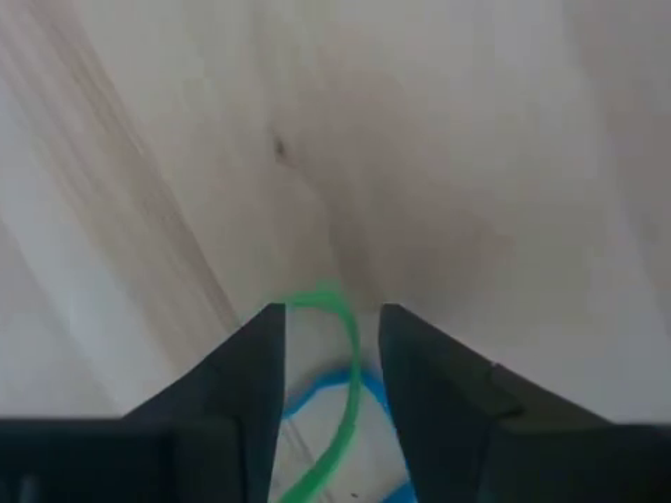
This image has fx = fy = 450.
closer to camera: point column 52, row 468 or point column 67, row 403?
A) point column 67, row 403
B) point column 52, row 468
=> B) point column 52, row 468
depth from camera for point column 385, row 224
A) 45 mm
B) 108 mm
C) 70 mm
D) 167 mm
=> B) 108 mm
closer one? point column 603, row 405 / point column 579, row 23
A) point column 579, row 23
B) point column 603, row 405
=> A) point column 579, row 23
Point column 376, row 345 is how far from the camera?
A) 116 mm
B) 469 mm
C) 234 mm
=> A) 116 mm
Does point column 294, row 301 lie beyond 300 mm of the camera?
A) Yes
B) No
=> B) No
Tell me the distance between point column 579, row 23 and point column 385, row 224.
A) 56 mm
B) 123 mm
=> A) 56 mm
